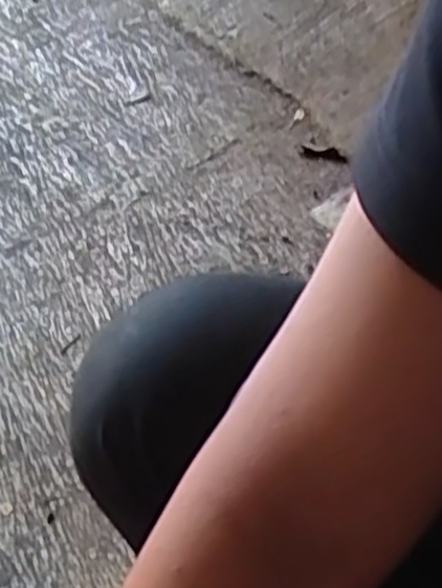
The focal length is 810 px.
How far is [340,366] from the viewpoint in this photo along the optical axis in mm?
259

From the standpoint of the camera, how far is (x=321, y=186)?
4.194ft

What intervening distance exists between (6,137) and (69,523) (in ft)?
2.730

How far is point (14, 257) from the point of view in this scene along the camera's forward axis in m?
1.195

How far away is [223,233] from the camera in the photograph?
1201 mm

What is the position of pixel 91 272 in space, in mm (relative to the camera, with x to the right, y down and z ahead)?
(-182, -27, 1155)

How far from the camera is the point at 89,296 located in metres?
1.108

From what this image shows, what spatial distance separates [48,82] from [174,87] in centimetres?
25.7

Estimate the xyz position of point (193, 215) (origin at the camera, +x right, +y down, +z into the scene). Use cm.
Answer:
(-4.2, -11.2, 123.7)

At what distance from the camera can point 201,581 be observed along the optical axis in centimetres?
26.9

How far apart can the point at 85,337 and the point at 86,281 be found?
0.342ft

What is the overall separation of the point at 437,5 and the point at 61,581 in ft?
2.272

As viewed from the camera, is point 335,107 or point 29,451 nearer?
point 29,451

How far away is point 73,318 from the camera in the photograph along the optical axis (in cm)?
107.8

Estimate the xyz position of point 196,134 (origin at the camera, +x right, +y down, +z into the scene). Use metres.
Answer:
(-0.042, -0.260, 1.416)

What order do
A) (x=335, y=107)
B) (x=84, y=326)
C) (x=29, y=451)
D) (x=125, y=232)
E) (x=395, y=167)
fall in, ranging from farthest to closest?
(x=335, y=107) → (x=125, y=232) → (x=84, y=326) → (x=29, y=451) → (x=395, y=167)

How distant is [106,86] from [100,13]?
0.319 meters

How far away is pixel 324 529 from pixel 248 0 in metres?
1.539

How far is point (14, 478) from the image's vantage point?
2.922ft

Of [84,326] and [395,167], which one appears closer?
[395,167]

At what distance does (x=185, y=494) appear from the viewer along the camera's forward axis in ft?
0.922

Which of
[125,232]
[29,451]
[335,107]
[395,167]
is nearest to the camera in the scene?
[395,167]

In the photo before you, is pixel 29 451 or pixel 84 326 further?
pixel 84 326
